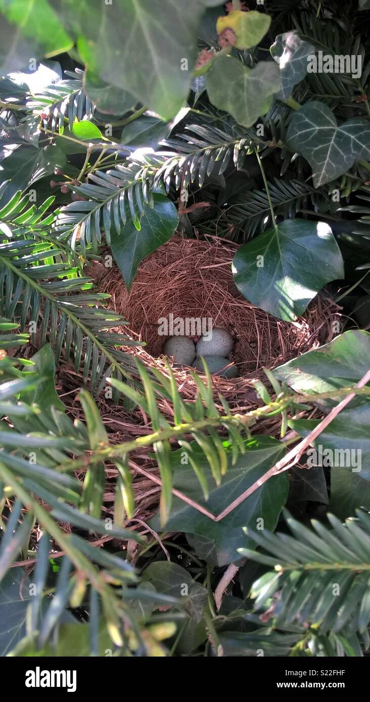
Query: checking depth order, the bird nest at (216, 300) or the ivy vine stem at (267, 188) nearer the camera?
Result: From the camera's viewpoint, the closer of the bird nest at (216, 300) and the ivy vine stem at (267, 188) is the ivy vine stem.
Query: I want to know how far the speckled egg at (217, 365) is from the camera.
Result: The range from the camera to the speckled egg at (217, 365) is 38.6 centimeters.
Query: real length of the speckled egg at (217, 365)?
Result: End to end, the speckled egg at (217, 365) spans about 2.7 centimeters.
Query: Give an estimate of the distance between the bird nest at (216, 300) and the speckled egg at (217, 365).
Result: The segment joining the bird nest at (216, 300) and the speckled egg at (217, 365) has a length of 5.2 centimeters.
